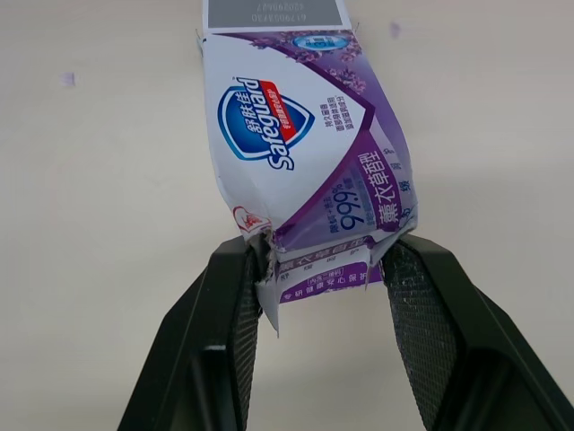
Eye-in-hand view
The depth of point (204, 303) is 6.7cm.
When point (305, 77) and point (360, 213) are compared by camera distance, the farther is point (305, 77).
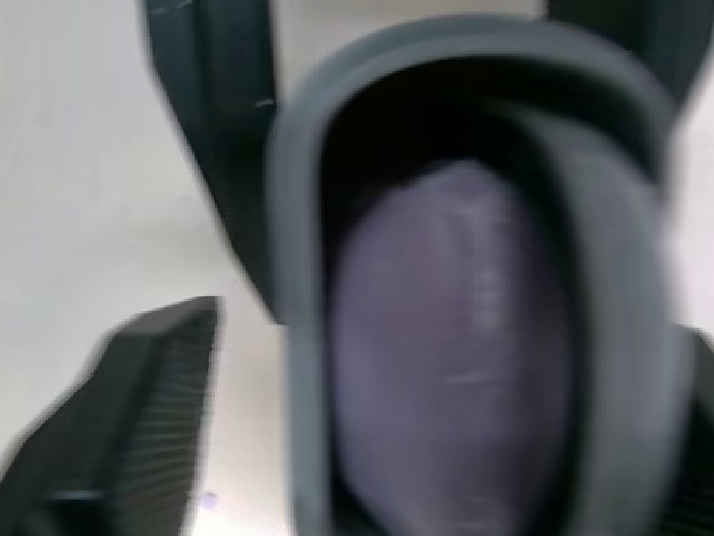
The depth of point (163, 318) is 8.2cm.
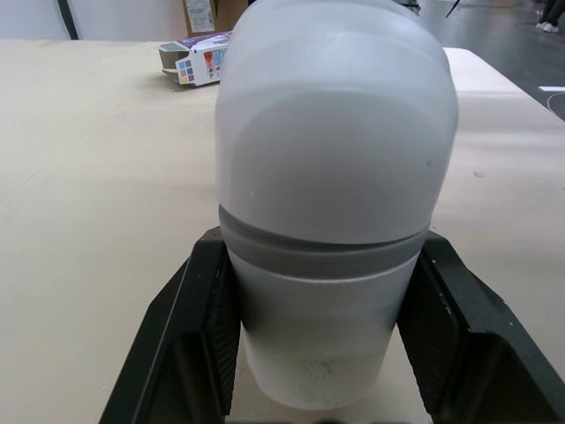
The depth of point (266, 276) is 6.5cm.
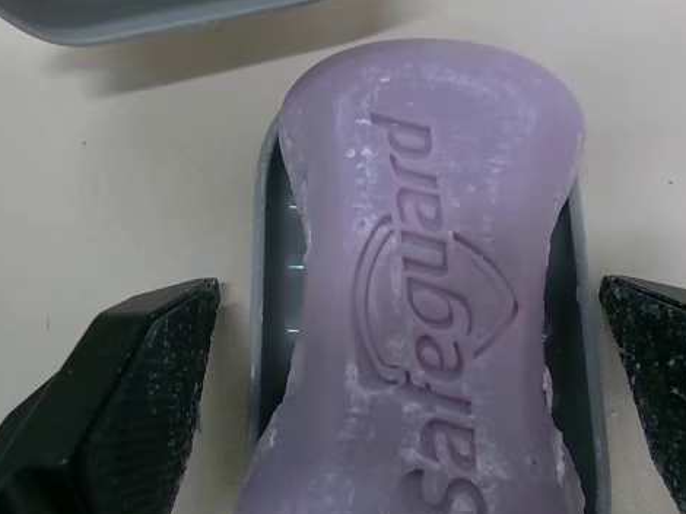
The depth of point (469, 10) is 11.9cm.
